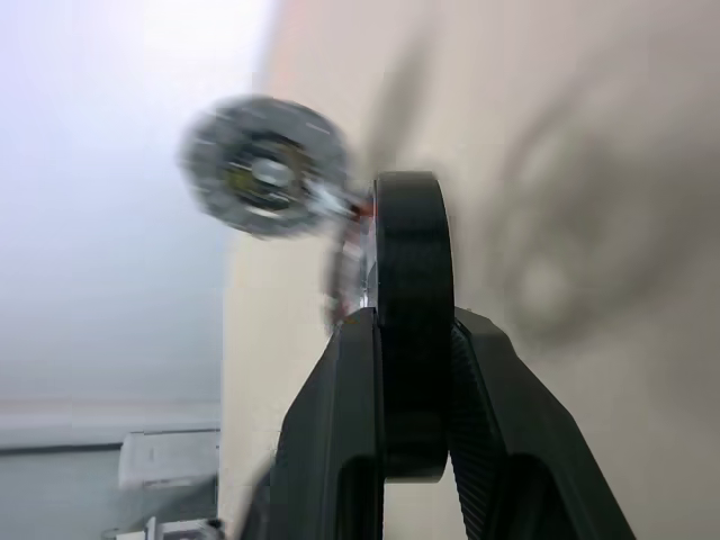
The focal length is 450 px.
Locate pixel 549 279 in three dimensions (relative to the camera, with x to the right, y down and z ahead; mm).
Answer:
(67, 3, 153)

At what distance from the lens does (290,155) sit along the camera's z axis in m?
0.239

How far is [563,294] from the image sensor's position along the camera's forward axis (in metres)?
0.147

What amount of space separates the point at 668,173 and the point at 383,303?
0.097 meters

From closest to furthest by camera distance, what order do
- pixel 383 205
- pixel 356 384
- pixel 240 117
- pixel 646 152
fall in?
pixel 356 384, pixel 383 205, pixel 646 152, pixel 240 117

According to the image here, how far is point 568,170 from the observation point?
0.152 m

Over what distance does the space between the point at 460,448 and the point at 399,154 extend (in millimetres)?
212

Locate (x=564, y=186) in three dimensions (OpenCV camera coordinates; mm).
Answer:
(72, -29, 152)

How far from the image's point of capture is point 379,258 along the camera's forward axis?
0.082 m

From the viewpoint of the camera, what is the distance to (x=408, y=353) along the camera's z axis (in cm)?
7.9

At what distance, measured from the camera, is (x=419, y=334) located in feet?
0.260

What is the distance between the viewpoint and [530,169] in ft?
0.550

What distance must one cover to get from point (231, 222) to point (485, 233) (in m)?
0.151

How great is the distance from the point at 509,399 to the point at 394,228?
0.119 ft

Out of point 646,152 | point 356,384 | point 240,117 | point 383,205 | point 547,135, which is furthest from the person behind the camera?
point 240,117

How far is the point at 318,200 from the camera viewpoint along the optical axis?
25.9 cm

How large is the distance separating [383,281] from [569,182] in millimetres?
103

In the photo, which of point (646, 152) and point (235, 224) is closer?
point (646, 152)

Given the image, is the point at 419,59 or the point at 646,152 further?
the point at 419,59

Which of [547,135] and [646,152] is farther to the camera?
[547,135]

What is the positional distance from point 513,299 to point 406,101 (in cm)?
14.7

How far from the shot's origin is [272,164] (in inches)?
9.60

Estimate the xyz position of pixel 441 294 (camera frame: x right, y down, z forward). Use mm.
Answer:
(16, 4, 80)
